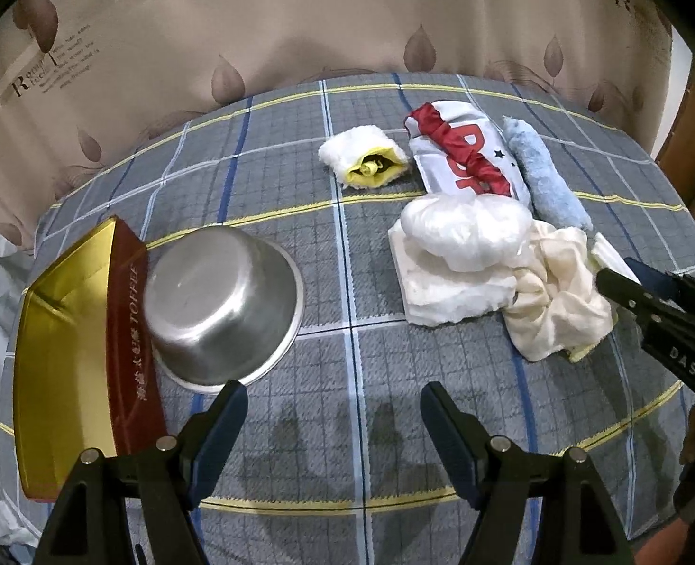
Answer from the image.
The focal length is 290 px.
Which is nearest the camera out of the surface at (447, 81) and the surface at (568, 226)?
The surface at (568, 226)
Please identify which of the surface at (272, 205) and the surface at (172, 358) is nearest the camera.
The surface at (172, 358)
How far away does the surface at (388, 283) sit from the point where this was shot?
7.7 inches
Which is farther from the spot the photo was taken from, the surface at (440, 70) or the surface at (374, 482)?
The surface at (440, 70)
